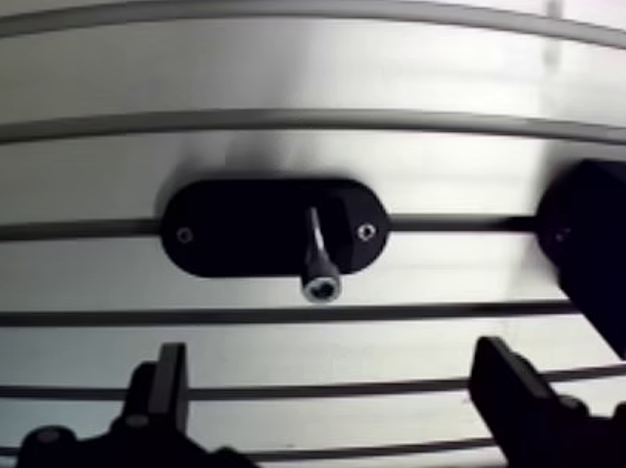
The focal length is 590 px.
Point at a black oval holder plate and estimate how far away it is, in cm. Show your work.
Pixel: (233, 227)
Edges: (161, 228), (389, 228)
Apparent size = 389 - 161 = 228 px
Actual size ≈ 10.4 cm
Distance = focal length * actual size / apparent size = 590 * 10.4 / 228 = 26.9 cm
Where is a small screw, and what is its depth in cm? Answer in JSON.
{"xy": [366, 230], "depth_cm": 26.4}
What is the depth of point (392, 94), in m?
0.242
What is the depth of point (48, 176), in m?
0.262
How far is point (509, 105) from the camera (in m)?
0.242
